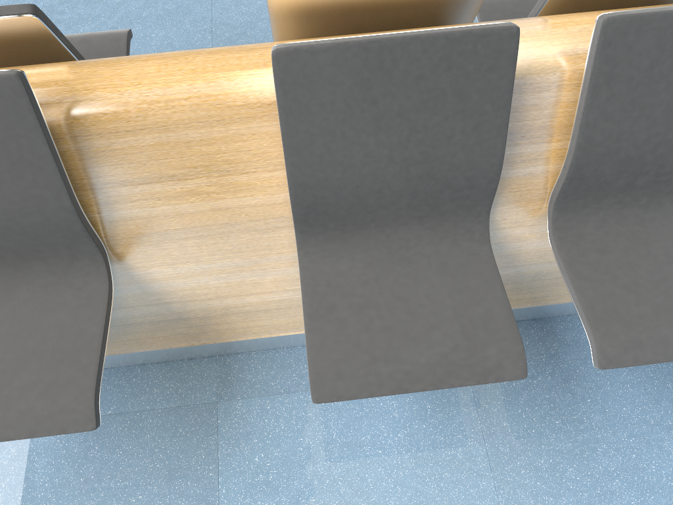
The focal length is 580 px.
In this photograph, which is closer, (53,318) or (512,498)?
(53,318)

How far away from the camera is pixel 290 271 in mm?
1568

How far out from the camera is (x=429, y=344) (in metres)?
1.33

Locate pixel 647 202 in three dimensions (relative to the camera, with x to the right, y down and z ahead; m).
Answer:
(0.79, -0.13, 1.49)

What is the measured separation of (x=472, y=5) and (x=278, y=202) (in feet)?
2.11

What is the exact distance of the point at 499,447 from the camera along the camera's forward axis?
1.61m

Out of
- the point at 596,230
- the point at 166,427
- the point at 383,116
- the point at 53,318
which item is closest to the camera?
the point at 383,116

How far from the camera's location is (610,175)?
1.39 meters

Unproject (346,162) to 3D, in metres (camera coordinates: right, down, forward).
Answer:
(0.02, -0.20, 1.28)

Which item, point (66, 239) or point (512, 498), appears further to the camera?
point (512, 498)

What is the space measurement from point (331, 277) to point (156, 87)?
0.59 meters

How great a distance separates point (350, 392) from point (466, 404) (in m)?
0.52

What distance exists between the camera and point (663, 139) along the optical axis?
4.35ft

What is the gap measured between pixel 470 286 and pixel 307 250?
0.41 m

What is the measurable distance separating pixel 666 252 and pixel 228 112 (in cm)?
112

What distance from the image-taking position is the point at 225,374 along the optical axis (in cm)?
173

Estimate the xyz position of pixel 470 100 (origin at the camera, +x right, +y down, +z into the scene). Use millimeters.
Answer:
(281, -318, 1219)

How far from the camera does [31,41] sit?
4.23 feet

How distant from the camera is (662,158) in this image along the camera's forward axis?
1.36 m

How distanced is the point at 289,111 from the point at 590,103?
0.64 m

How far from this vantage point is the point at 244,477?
158cm

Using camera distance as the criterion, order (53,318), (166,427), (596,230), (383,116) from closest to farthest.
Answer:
(383,116) → (53,318) → (596,230) → (166,427)

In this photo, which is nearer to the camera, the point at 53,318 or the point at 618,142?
the point at 618,142
